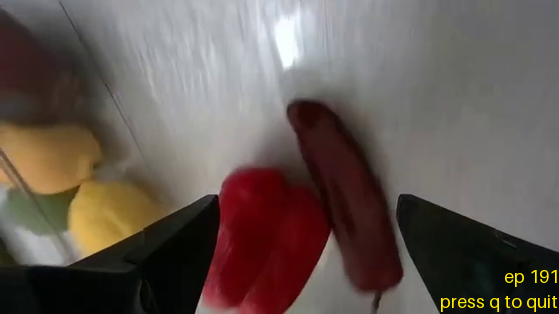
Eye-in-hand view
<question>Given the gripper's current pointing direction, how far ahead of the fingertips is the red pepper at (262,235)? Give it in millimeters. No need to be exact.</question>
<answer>18</answer>
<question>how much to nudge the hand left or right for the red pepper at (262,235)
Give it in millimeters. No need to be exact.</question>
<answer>left 20</answer>
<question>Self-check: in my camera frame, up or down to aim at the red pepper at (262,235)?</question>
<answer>down</answer>
